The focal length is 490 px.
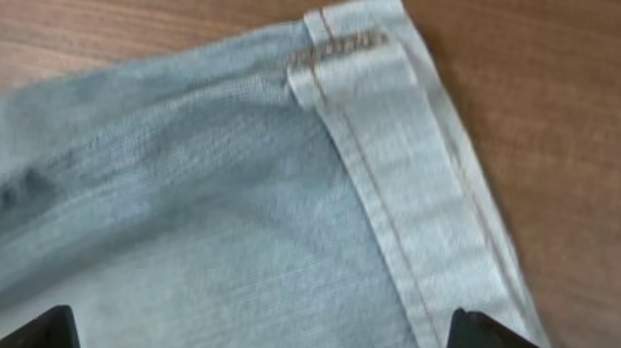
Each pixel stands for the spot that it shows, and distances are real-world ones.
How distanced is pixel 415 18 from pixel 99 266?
6.40 inches

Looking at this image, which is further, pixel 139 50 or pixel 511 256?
pixel 139 50

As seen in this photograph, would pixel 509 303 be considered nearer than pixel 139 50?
Yes

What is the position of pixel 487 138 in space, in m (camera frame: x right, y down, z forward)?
(0.066, -0.014, 0.188)

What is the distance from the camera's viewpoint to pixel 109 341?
191 mm

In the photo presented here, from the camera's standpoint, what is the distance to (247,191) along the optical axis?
19.1cm

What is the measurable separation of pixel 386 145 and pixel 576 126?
70 mm

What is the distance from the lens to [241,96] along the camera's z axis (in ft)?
0.620

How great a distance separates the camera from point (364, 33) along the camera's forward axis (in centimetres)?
18.7

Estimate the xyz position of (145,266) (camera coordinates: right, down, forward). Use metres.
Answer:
(-0.066, 0.037, 0.192)

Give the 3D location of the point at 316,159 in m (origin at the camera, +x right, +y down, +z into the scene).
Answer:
(0.002, -0.006, 0.188)

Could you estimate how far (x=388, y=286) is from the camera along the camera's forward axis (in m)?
0.184

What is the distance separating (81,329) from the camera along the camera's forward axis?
193 mm

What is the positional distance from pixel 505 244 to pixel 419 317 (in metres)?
0.041

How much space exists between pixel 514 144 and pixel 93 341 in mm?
181

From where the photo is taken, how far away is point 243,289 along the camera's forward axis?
0.615 ft

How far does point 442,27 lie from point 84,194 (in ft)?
0.526

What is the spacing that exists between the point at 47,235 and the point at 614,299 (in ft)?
0.712

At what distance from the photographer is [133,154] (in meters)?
0.193

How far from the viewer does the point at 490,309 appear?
0.181 m
